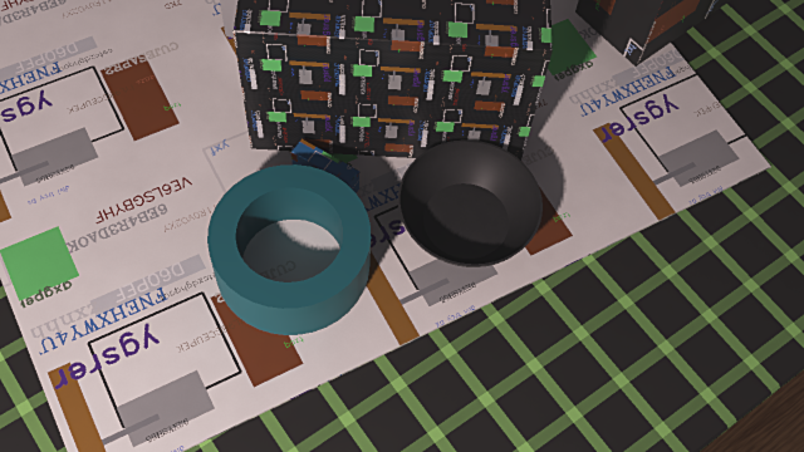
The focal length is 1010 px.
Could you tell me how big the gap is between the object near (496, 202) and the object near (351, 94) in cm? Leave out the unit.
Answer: 0.3
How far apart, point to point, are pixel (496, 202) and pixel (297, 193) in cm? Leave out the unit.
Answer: 15.7
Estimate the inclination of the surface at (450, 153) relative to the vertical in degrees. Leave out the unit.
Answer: 28
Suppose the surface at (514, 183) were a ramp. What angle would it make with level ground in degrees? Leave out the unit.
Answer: 55
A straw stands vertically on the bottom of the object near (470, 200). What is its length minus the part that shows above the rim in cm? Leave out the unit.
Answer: 3.0
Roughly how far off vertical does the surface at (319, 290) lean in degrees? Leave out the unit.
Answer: 90
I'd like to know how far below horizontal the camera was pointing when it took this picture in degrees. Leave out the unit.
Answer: 62
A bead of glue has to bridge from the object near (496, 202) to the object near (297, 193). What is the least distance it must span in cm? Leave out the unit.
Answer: 2.5
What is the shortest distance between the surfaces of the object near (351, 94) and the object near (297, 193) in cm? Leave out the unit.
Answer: 4.1
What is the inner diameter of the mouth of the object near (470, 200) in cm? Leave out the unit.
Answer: 10.5
